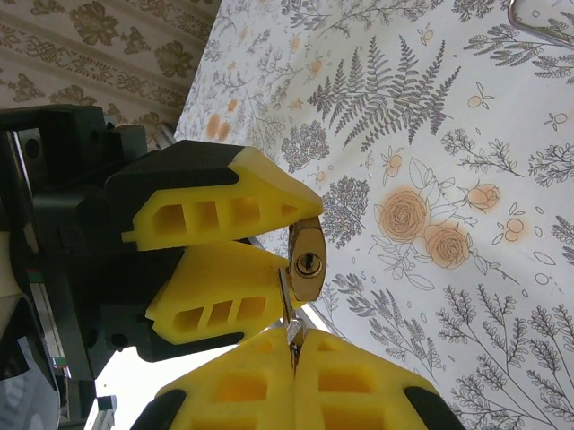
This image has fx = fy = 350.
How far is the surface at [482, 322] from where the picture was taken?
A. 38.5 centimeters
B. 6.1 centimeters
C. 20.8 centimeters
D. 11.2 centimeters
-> C
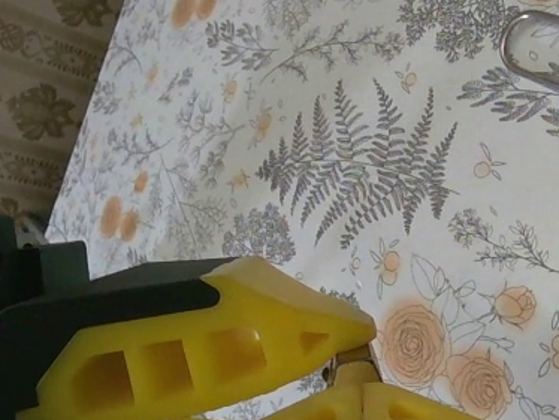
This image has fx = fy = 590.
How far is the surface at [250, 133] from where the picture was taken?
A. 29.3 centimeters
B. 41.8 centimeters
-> B
